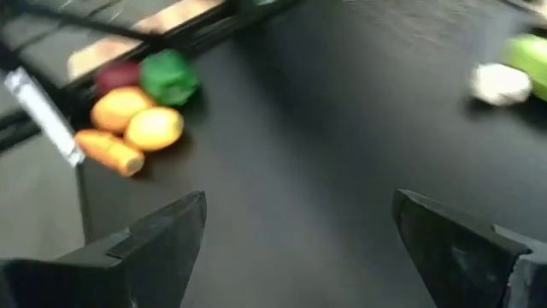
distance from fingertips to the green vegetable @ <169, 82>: 37.8 centimetres.
